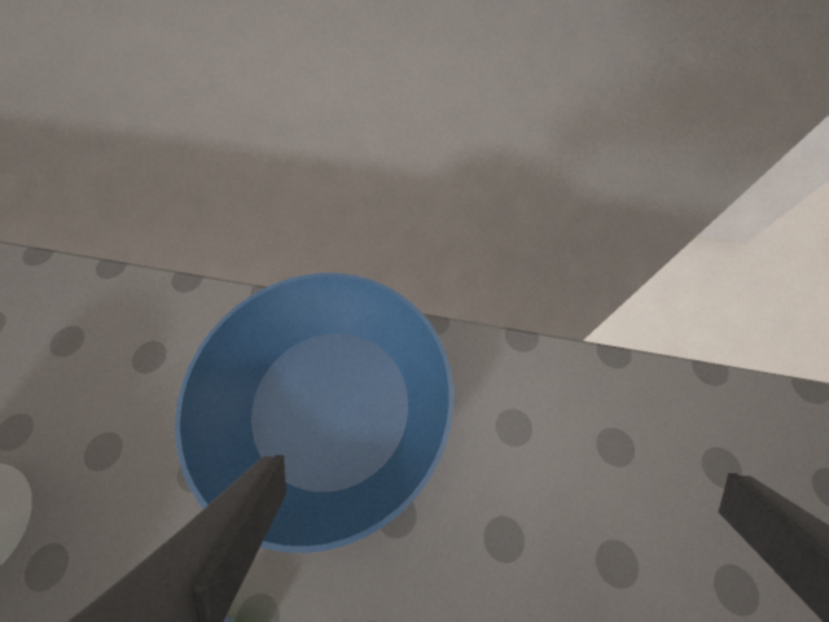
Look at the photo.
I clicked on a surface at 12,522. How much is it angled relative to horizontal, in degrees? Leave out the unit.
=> 88
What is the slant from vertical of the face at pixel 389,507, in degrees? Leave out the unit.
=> 29
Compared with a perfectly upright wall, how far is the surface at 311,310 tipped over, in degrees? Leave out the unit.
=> 33
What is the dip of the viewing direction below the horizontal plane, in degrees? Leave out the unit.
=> 66
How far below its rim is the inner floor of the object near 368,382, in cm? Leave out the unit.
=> 2.5
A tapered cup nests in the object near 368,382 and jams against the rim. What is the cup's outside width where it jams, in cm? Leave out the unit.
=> 9.5
